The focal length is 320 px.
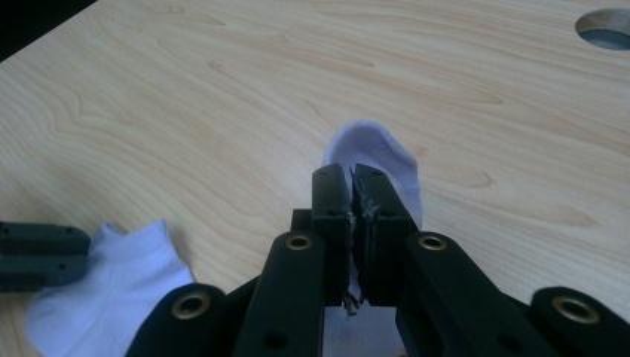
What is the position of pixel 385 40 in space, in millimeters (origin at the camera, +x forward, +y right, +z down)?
(273, 60, -116)

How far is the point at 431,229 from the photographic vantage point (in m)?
0.177

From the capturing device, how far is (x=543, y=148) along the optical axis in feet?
0.627

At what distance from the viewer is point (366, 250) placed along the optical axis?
81 mm

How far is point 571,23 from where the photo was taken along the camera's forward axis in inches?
9.63

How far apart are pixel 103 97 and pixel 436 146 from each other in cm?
30.2

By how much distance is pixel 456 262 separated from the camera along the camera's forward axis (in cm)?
6.5

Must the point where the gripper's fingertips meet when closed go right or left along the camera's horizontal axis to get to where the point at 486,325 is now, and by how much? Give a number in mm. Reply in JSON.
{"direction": "right", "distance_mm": 18}

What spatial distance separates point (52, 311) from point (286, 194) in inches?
5.98

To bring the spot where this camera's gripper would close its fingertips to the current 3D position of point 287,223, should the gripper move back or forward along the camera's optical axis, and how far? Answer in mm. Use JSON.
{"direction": "forward", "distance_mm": 82}

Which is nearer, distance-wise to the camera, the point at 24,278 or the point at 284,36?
the point at 24,278

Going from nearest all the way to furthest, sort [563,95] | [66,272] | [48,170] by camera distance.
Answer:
1. [66,272]
2. [563,95]
3. [48,170]

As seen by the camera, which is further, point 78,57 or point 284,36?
point 78,57

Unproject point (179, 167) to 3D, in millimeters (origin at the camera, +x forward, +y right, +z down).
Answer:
(238, -100, -8)

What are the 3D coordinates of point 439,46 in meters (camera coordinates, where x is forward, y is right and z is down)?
(0.257, 0.100, -0.105)

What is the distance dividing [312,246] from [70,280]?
0.611ft

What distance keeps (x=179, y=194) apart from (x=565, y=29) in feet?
1.015

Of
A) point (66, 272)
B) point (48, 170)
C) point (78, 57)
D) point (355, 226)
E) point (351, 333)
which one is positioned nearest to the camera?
point (355, 226)

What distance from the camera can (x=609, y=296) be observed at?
14.5cm

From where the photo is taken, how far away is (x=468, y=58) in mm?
243

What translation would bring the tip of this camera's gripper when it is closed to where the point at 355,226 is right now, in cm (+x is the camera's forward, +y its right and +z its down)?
(-2.5, 0.2, 0.7)

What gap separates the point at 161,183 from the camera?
9.17 inches

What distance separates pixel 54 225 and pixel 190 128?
11.2cm

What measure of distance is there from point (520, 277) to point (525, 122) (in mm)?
101

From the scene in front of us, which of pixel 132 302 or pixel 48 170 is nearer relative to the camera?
pixel 132 302

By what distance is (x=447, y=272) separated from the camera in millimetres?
62

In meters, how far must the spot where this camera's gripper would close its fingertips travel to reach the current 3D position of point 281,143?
0.128
